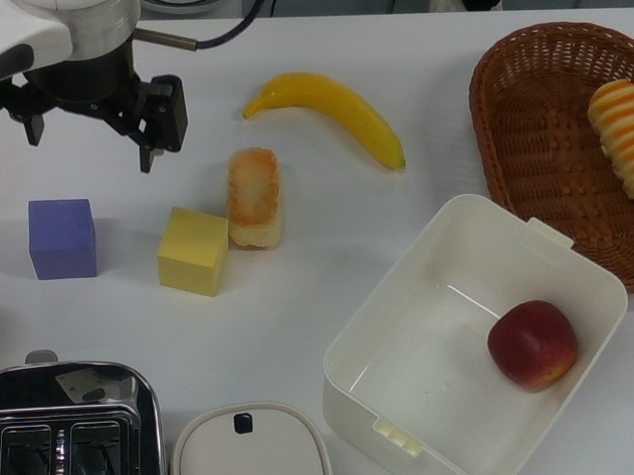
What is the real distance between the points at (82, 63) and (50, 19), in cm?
5.3
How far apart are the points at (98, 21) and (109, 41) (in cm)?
2.3
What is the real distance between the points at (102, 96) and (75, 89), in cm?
2.1
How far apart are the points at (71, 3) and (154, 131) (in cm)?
18.0
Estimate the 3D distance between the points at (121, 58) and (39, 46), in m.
0.070
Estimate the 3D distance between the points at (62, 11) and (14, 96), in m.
0.181
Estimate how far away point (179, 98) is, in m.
0.656
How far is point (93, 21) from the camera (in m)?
0.528
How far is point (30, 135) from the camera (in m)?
0.713
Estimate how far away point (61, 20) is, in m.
0.522
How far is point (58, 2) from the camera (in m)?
0.508
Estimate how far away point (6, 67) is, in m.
0.538
